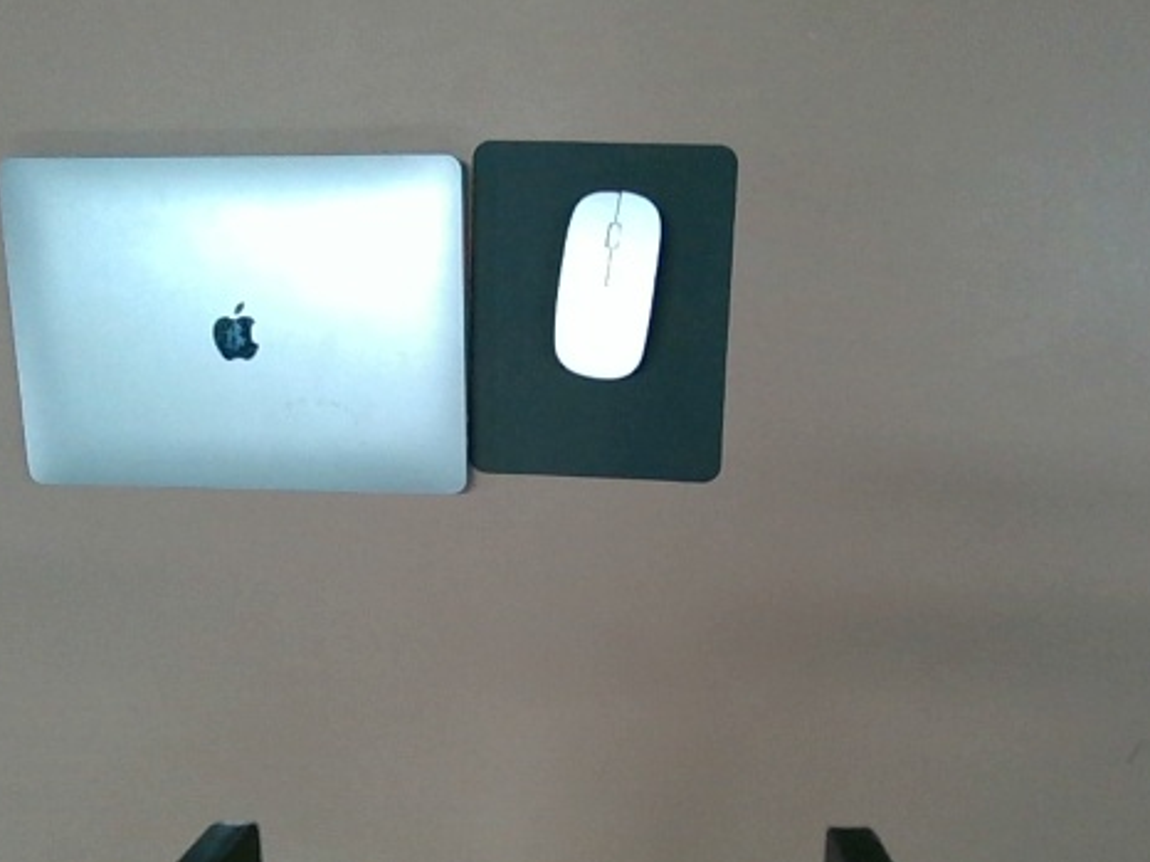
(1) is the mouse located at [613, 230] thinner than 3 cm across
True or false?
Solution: false
